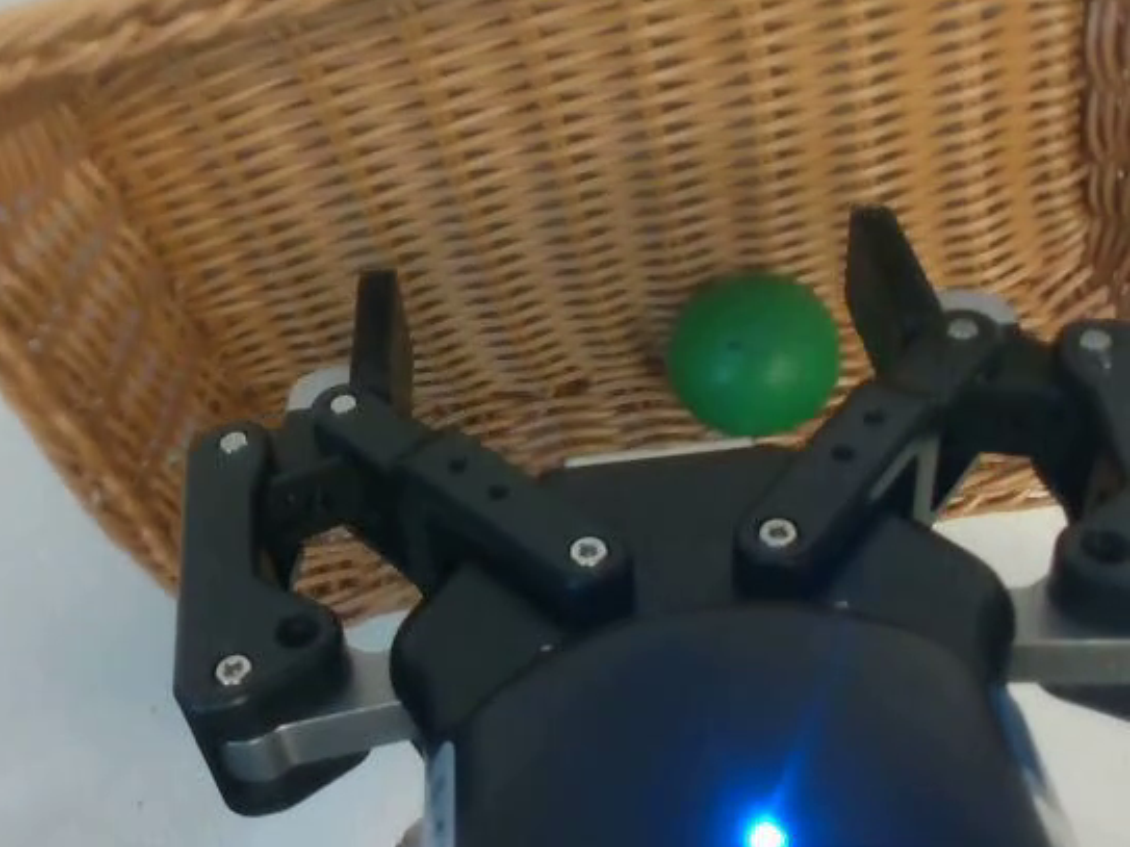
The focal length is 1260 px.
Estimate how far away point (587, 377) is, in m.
0.368
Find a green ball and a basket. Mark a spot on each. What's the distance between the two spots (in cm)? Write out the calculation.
Green ball: pixel (752, 354), depth ~ 32.2 cm
Basket: pixel (138, 180), depth ~ 32.4 cm
Offset in the image plane ~ 16.3 cm
Depth offset = 32.4 - 32.2 = 0.2 cm
Distance = sqrt(offset in the image plane**2 + depth offset**2) = sqrt(16.3**2 + 0.2**2) = 16.3 cm
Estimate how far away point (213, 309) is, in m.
0.350
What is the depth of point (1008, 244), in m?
0.336
